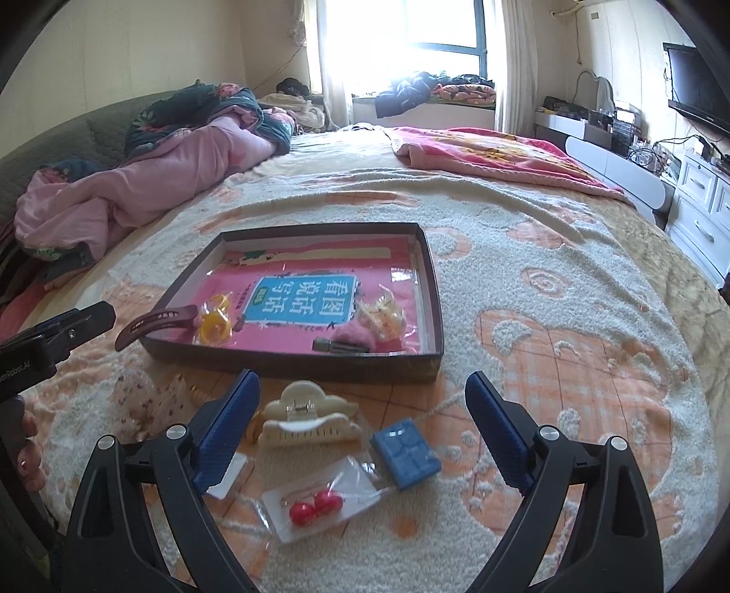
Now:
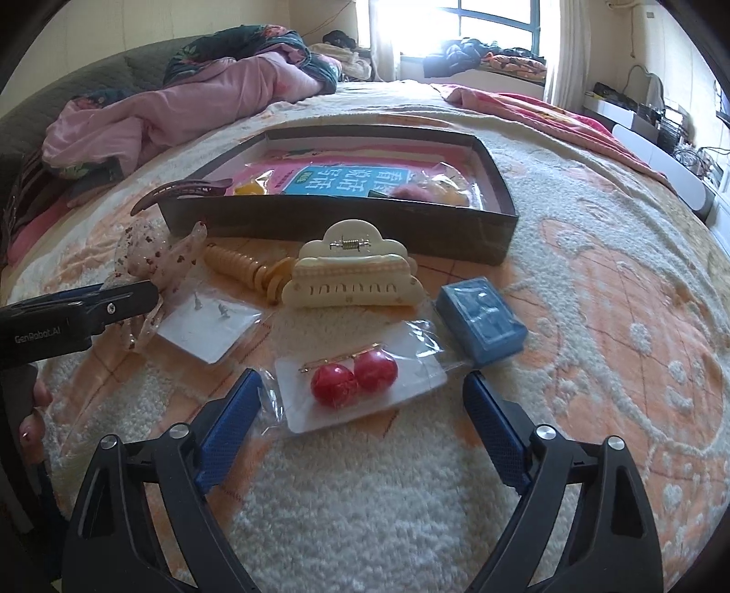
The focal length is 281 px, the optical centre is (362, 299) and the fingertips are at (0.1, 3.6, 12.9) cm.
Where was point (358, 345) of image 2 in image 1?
[317, 479]
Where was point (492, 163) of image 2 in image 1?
[430, 268]
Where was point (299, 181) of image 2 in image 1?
[256, 301]
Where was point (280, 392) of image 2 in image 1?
[270, 516]
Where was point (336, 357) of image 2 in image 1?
[303, 491]
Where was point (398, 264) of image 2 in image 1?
[339, 420]
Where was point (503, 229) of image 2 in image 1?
[430, 364]
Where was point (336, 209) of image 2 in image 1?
[288, 359]
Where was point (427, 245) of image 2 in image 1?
[368, 379]
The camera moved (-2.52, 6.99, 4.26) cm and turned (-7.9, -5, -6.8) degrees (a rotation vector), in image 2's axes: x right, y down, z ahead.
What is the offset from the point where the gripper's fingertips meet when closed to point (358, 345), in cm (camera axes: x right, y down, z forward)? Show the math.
In image 1: (317, 479)
Lens distortion: too large to triangulate
Depth by eye ≈ 13.4 cm
Right of the camera = (x − centre x) × depth ÷ focal length = (358 − 362) × 13.4 ÷ 281 = -0.2 cm
Down from the camera = (y − centre y) × depth ÷ focal length = (345 − 299) × 13.4 ÷ 281 = 2.2 cm
Offset = (right, down, depth) − fingertips = (-0.2, 2.2, 13.4) − (0.1, 3.6, 12.9) = (-0.3, -1.4, 0.5) cm
Between the fingers? maybe
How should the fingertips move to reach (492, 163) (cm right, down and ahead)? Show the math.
In image 1: (430, 268)
Lens distortion: too large to triangulate
Depth by eye ≈ 22.3 cm
Right of the camera ≈ 12.4 cm
Down from the camera ≈ -12.8 cm
Offset = (right, down, depth) − fingertips = (12.4, -12.8, 22.3) − (0.1, 3.6, 12.9) = (12.3, -16.4, 9.4) cm
Between the fingers? no
